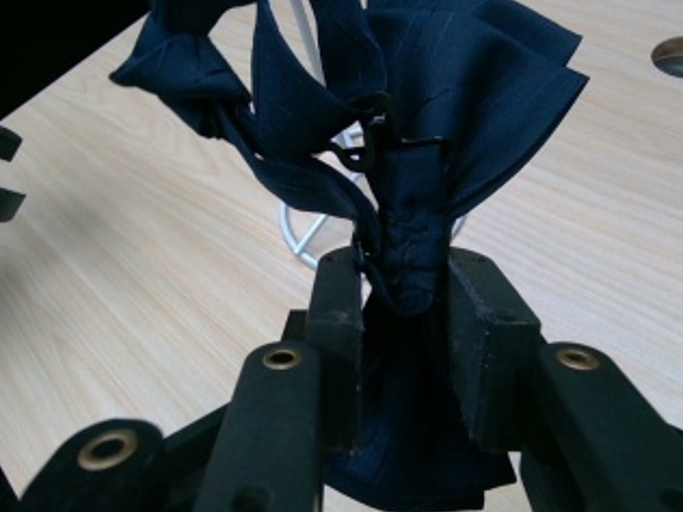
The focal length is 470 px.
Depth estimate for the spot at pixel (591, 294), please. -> 26.4 centimetres
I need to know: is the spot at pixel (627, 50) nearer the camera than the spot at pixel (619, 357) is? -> no
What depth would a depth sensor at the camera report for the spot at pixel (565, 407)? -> 6.0 centimetres
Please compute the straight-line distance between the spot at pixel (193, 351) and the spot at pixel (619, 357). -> 25.3 centimetres
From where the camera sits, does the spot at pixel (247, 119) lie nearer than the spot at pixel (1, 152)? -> yes
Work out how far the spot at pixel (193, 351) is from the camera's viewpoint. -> 31.0 centimetres
